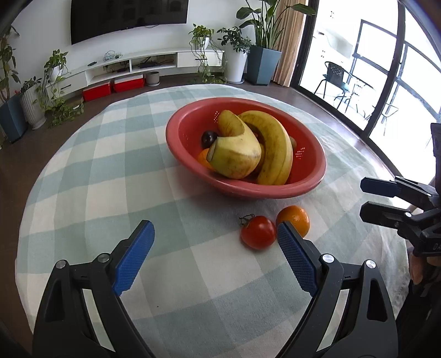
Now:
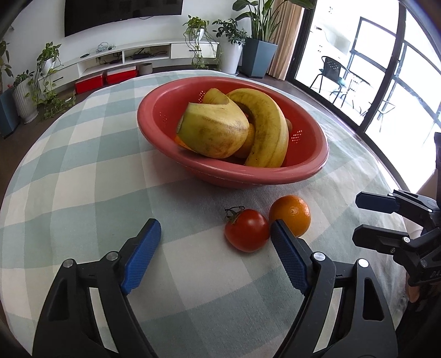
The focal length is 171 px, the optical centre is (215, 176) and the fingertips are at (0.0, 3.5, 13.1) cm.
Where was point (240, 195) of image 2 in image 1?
[253, 205]
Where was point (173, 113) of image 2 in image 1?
[193, 133]
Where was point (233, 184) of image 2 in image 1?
[249, 198]
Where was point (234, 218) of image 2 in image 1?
[248, 223]
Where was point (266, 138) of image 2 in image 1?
[274, 159]
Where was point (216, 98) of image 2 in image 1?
[231, 123]
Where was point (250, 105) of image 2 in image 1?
[260, 127]
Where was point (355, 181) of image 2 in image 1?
[353, 190]
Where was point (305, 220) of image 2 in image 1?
[305, 225]
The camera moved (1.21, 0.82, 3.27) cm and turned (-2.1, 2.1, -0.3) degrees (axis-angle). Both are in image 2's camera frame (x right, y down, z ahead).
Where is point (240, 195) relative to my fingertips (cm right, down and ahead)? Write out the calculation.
In image 1: (253, 205)
Lens distortion: small
Corrected for the turn = (253, 205) rotated by (2.1, -2.1, 0.3) degrees = (246, 199)
Parallax in x = 246 - 240 = 6 px, too small to triangulate
Estimated depth: about 15.9 cm
Right of the camera = (x - centre x) * depth / focal length = (240 - 215) * 15.9 / 171 = 2.3 cm
Down from the camera = (y - centre y) * depth / focal length = (195 - 176) * 15.9 / 171 = 1.8 cm
Offset = (right, down, depth) - fingertips = (2.3, 1.8, 15.9) - (0.0, 3.5, 13.1) = (2.3, -1.7, 2.8) cm
Would closing now pinch that exact spot? no
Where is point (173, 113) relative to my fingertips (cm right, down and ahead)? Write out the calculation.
In image 1: (193, 133)
Lens distortion: too large to triangulate
Estimated depth: about 19.0 cm
Right of the camera: about -5.0 cm
Down from the camera: about -7.6 cm
Offset = (right, down, depth) - fingertips = (-5.0, -7.6, 19.0) - (0.0, 3.5, 13.1) = (-5.0, -11.1, 5.9) cm
Would closing now pinch that exact spot? no
